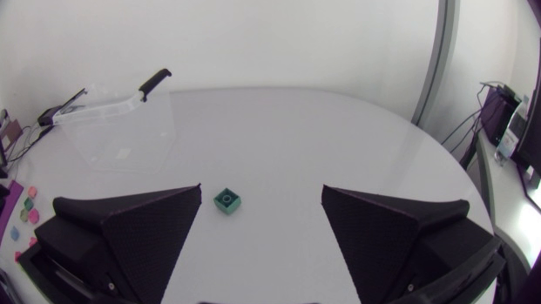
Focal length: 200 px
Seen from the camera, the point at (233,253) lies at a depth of 25.8 centimetres.
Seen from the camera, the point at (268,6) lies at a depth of 49.5 centimetres.
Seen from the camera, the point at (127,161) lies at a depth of 38.7 centimetres.
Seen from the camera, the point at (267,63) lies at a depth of 62.6 centimetres.
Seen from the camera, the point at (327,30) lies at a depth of 54.6 centimetres.
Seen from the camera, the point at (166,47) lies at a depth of 55.8 centimetres.
